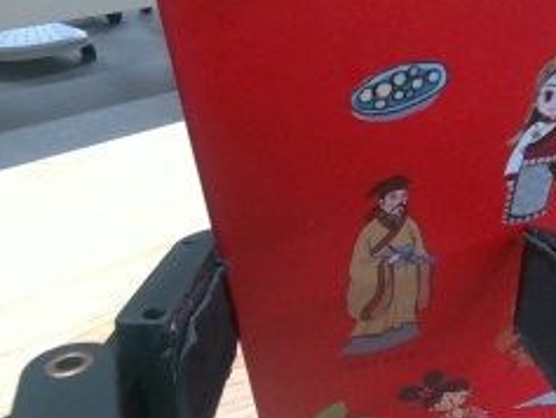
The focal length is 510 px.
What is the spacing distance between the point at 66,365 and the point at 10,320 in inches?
10.22

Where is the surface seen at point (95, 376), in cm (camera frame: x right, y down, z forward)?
(-2.2, 2.1, 6.3)

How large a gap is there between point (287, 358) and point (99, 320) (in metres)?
0.219

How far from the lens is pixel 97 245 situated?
33.7 cm

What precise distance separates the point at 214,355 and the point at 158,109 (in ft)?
5.346

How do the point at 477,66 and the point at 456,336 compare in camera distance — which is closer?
the point at 477,66

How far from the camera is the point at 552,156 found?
0.280 ft

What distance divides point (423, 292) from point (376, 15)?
5.2 cm

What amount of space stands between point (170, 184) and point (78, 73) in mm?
1600

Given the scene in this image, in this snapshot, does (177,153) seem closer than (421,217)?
No

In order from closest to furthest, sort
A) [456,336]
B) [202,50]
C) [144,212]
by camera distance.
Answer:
[202,50] < [456,336] < [144,212]

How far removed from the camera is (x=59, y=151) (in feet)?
4.820

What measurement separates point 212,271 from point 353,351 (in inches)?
1.44

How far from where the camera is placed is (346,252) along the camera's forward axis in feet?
0.290

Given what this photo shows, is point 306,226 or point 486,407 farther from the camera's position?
point 486,407

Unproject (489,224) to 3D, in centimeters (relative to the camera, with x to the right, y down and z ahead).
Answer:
(3.9, 0.3, 9.1)

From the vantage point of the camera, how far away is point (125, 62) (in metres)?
1.883

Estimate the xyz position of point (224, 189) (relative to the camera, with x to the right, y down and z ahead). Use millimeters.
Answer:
(-8, -3, 80)

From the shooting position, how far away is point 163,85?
1.753 meters

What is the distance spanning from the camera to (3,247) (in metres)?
0.336

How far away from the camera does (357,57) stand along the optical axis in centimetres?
7.2

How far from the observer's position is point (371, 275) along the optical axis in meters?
0.092

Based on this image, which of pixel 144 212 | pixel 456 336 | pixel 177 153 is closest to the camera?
pixel 456 336
